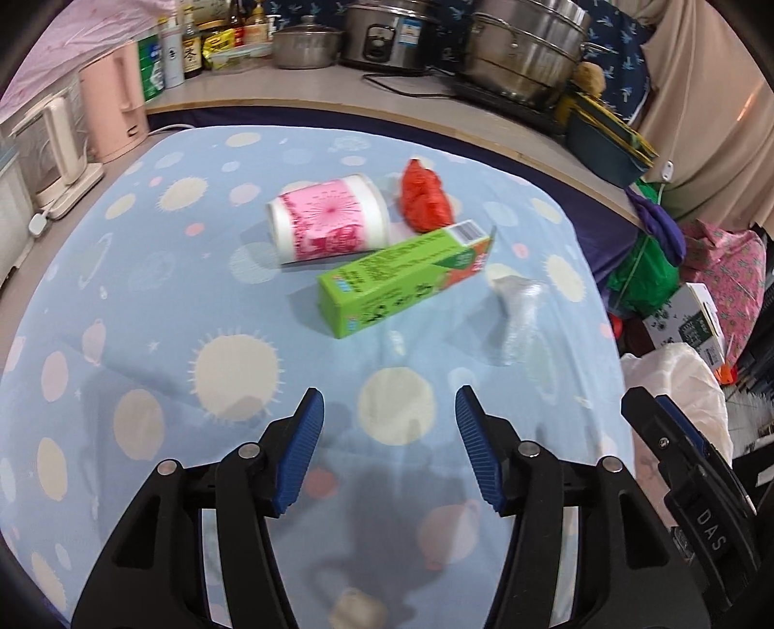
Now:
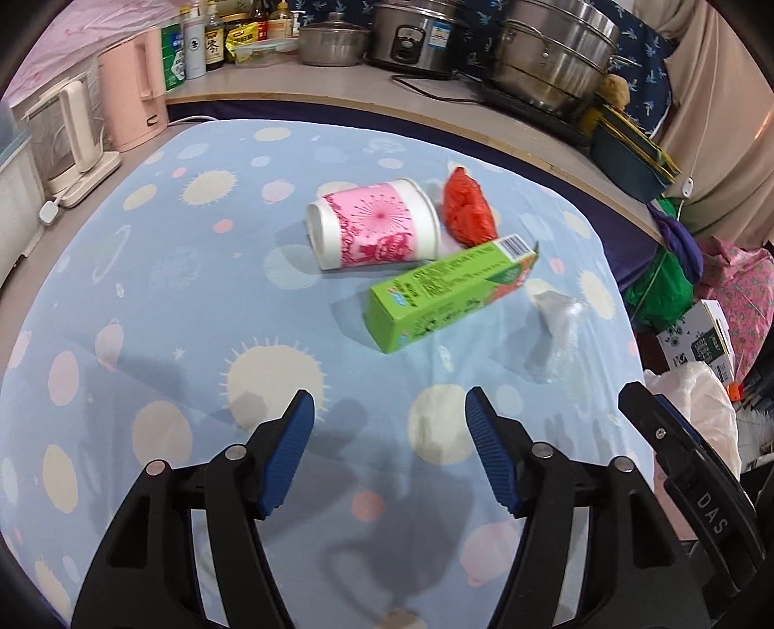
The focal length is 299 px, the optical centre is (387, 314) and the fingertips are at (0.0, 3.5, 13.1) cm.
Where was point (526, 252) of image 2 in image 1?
[480, 236]
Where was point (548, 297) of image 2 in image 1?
[508, 281]
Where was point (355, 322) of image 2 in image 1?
[309, 311]
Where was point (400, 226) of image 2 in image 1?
[349, 218]
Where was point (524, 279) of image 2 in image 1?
[482, 264]
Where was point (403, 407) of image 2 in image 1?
[354, 389]
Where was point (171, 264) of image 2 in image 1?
[148, 267]
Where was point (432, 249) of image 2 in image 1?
[382, 239]
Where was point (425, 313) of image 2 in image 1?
[372, 298]
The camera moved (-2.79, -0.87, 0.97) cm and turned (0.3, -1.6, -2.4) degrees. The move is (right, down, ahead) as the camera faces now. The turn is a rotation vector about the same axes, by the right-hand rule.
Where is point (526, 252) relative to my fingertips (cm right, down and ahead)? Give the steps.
In image 1: (480, 236)
Lens distortion: too large to triangulate
Estimated depth ≈ 22.4 cm
Right of the camera ≈ 11.5 cm
Down from the camera ≈ -5.1 cm
Offset = (right, down, depth) - fingertips = (11.5, -5.1, 22.4) - (0.0, 3.5, 13.1) = (11.5, -8.6, 9.3) cm
Would closing now pinch that exact spot? no
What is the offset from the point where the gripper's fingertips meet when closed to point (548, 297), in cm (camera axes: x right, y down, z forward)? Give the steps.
In image 1: (508, 281)
Lens distortion: too large to triangulate
Estimated depth ≈ 24.4 cm
Right of the camera ≈ 14.6 cm
Down from the camera ≈ -1.5 cm
Offset = (right, down, depth) - fingertips = (14.6, -1.5, 24.4) - (0.0, 3.5, 13.1) = (14.6, -5.0, 11.3) cm
Would closing now pinch that exact spot? no
